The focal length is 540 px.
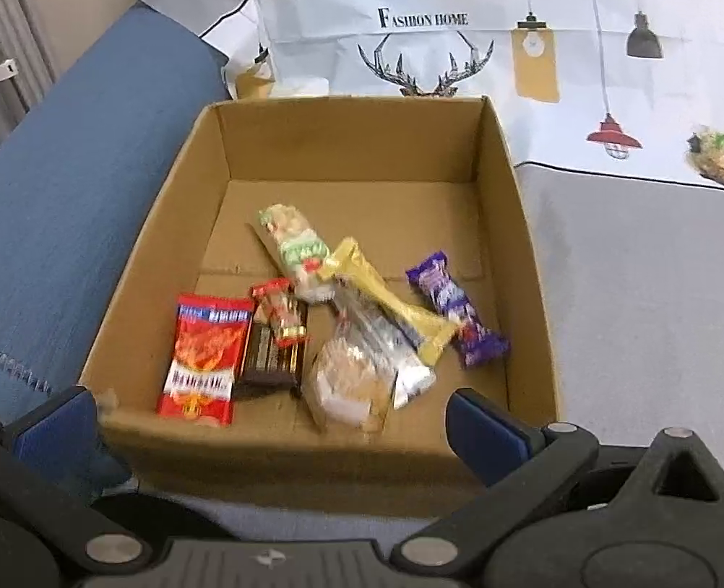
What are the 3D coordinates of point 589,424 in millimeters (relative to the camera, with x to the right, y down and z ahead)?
(190, 107, 406)

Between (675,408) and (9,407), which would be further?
(675,408)

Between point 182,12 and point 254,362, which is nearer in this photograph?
point 254,362

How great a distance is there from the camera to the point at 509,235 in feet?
1.335

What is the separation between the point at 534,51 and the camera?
659mm

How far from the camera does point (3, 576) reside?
0.046 metres

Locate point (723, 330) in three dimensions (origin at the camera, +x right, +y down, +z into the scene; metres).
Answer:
(0.362, 0.041, 0.444)

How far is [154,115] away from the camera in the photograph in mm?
486

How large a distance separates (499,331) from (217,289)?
24.7cm

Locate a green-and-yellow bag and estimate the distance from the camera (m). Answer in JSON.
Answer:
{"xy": [722, 154], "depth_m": 0.570}

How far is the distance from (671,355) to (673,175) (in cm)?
27.3

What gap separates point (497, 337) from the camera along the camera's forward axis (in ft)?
1.291

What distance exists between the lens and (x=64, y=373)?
0.315 m

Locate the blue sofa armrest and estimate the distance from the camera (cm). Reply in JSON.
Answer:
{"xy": [37, 228], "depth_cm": 35.3}

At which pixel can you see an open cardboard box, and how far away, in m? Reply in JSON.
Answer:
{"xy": [160, 242], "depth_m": 0.402}

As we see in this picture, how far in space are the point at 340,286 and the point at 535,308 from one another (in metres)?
0.168

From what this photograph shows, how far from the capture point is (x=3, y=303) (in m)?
0.306

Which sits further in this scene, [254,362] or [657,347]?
[657,347]

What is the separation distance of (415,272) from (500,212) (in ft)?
0.293

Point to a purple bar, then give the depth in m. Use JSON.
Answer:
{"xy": [456, 308], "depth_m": 0.421}

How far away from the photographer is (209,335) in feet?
1.374
